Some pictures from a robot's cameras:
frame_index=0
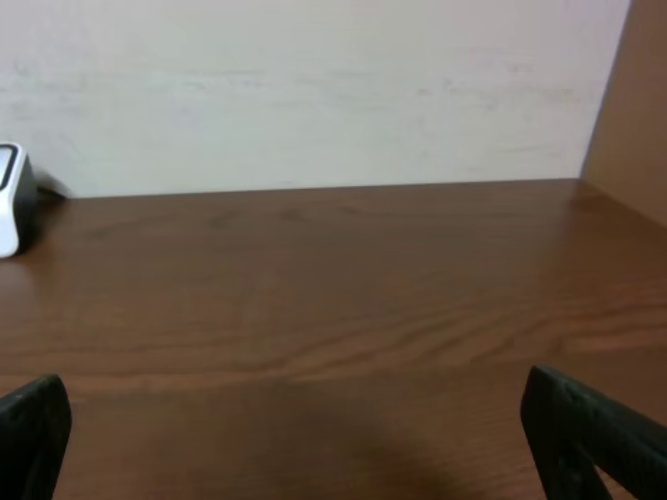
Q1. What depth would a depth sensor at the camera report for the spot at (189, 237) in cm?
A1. Looks like 49.1 centimetres.

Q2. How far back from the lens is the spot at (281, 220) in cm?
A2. It's roughly 53.8 centimetres from the lens.

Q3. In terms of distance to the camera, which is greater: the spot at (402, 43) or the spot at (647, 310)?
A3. It's the spot at (402, 43).

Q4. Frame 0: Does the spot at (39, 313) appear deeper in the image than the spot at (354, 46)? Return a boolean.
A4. false

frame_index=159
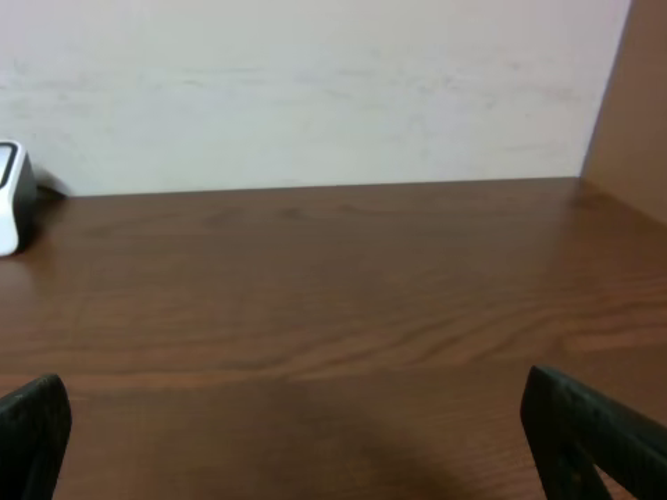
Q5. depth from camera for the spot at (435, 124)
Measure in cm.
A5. Estimated at 59.3 centimetres.

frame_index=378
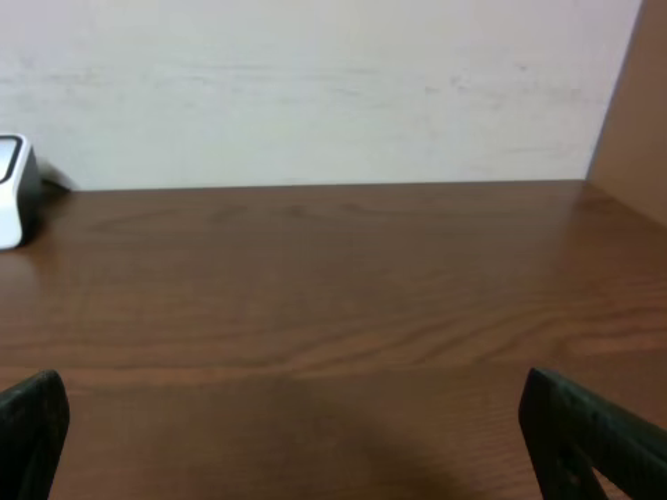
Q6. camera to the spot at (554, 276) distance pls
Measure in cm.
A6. I'd say 46.2 centimetres.

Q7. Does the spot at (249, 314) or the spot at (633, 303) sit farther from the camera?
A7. I think the spot at (633, 303).

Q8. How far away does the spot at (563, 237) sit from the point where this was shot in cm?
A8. Depth: 54.0 centimetres.

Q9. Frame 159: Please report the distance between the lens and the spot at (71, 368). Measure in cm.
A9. Maybe 31.2 centimetres.

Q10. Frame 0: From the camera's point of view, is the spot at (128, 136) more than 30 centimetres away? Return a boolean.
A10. true

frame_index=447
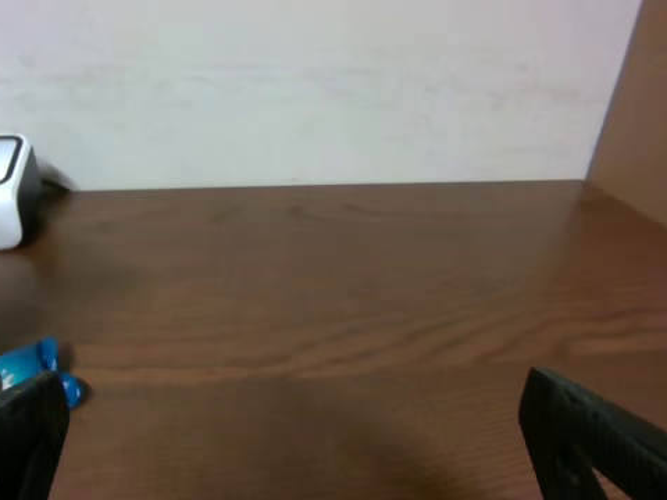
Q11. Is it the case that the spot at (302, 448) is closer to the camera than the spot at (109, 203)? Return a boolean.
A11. true

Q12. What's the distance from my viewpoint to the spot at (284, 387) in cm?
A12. Roughly 31.2 centimetres.

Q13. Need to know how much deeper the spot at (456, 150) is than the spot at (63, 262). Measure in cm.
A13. 20.1 centimetres.

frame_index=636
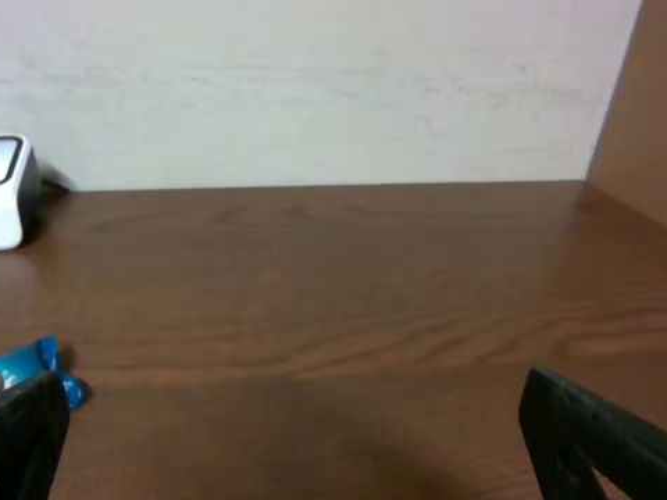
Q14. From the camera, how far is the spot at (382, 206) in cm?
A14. The spot at (382, 206) sits about 57.5 centimetres away.

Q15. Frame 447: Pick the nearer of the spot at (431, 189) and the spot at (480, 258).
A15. The nearer one is the spot at (480, 258).

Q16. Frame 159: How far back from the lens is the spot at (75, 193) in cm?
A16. I'd say 53.9 centimetres.

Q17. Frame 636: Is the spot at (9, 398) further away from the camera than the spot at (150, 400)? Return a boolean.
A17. false

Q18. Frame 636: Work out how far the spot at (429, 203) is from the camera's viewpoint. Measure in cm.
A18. 59.2 centimetres or so.

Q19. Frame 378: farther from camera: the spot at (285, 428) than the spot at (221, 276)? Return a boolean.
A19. false

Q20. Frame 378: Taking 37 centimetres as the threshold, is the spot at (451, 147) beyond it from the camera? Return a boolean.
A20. true

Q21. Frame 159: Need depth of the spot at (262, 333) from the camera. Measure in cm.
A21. Looks like 36.2 centimetres.

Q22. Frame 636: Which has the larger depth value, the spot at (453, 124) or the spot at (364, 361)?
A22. The spot at (453, 124) sits farther back.

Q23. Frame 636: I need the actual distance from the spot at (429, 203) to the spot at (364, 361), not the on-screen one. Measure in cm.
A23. roughly 30.6 centimetres

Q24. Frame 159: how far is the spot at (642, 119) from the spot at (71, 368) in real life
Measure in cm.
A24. That's roughly 67.6 centimetres.

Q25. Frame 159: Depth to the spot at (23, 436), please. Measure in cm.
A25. Looks like 7.3 centimetres.

